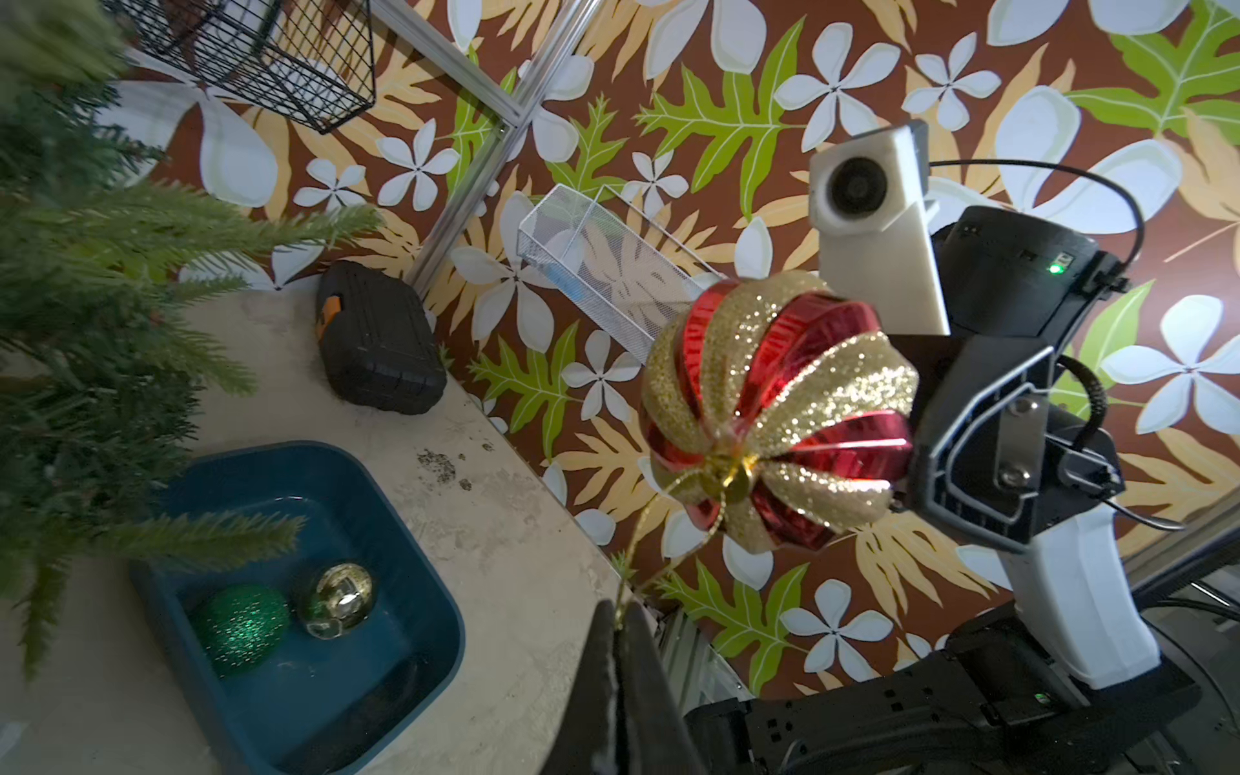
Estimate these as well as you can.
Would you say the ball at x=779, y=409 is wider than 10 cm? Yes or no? No
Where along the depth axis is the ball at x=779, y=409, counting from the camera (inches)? Roughly 3.8 in
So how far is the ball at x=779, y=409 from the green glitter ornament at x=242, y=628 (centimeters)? Roughly 37.8 cm
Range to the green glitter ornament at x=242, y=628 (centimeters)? Roughly 29.1 cm
